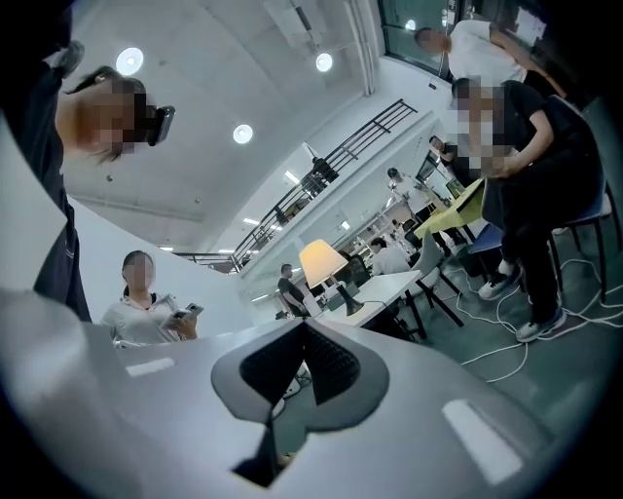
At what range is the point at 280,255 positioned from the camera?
14.633ft

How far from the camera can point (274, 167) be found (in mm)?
4781

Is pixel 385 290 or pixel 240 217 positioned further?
pixel 240 217

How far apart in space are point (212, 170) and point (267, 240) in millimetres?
2935

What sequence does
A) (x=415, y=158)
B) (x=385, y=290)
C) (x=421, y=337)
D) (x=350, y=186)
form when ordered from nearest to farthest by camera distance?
(x=385, y=290) → (x=421, y=337) → (x=350, y=186) → (x=415, y=158)

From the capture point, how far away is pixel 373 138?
3312 millimetres

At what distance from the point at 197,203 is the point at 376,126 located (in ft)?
20.68

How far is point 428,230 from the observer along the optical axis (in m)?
0.96

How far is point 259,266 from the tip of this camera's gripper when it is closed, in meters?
4.69

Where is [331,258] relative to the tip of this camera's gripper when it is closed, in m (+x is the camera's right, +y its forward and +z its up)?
(0.098, 0.511, 0.009)

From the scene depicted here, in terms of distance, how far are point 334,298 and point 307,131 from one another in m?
5.27

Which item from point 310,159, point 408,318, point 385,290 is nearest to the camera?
point 385,290

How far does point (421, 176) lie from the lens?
5086 mm

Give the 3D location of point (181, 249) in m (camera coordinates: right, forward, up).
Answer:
(-5.939, 5.556, -0.034)

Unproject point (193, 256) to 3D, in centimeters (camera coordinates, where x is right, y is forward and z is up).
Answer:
(-343.9, 368.1, -25.1)

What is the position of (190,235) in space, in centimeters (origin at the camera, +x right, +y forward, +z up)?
(-512.5, 529.5, 55.4)

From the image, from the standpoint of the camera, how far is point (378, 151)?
3.05 m

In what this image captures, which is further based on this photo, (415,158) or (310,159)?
(310,159)

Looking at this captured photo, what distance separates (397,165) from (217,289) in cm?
543.9

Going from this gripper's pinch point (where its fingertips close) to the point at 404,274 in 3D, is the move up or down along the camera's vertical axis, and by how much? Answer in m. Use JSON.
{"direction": "down", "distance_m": 0.062}

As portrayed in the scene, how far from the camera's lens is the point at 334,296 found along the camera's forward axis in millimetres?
964

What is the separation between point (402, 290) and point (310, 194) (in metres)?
4.10

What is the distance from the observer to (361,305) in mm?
603

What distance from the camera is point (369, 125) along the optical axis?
325.0 cm

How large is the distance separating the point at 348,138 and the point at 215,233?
618.2 centimetres

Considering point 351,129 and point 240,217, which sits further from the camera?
point 240,217

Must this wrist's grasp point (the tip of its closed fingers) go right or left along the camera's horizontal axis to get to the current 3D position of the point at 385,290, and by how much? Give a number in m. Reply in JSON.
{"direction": "right", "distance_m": 0.326}
